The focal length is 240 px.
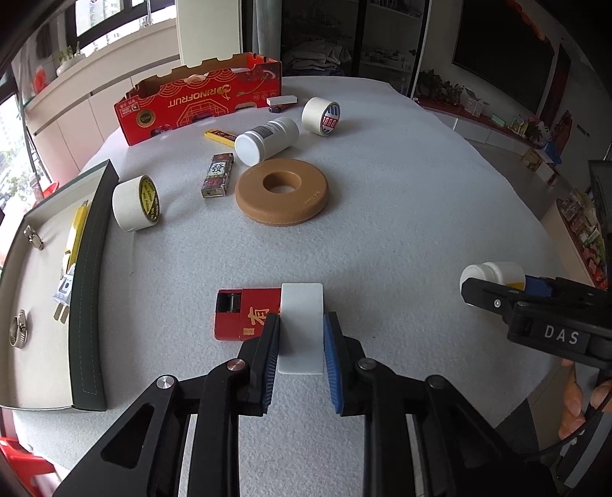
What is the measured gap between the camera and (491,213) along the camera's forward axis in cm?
22.7

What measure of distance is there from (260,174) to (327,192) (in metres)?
0.065

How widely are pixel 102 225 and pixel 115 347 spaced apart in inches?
5.28

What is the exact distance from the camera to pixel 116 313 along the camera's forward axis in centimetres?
14.1

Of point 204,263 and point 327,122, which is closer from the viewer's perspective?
point 204,263

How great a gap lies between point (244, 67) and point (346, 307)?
2.025ft

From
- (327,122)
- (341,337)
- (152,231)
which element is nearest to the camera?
(341,337)

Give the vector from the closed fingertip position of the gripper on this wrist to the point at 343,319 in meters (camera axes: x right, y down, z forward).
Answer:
(0.029, 0.004, 0.021)

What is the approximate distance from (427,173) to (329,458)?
0.314 metres

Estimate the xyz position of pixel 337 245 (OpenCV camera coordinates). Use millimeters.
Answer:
(29, -12, 185)

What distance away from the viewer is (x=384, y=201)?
8.57 inches

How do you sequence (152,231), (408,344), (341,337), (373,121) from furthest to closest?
(373,121)
(152,231)
(408,344)
(341,337)

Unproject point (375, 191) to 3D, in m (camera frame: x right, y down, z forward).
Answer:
(0.077, -0.071, 0.226)

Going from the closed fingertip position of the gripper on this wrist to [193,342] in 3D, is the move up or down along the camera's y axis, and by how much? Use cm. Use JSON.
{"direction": "down", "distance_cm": 1.9}

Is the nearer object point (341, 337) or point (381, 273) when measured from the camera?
point (341, 337)

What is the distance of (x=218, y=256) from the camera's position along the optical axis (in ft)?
0.574

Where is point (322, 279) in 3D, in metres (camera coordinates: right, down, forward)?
(0.016, 0.013, 0.167)

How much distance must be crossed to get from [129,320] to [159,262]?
0.054 meters

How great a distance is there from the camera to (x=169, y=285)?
0.521 feet

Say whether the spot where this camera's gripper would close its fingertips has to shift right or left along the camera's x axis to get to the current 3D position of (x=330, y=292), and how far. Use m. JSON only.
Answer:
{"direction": "right", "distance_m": 0.021}

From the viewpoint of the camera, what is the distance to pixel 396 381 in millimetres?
68

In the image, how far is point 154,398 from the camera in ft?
0.180

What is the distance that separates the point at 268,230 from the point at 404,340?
13.4 cm

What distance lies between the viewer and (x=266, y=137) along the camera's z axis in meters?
0.218

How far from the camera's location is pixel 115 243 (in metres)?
0.179

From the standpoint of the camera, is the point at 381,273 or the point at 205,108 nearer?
the point at 381,273

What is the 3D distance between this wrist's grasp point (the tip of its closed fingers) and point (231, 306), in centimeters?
4.5
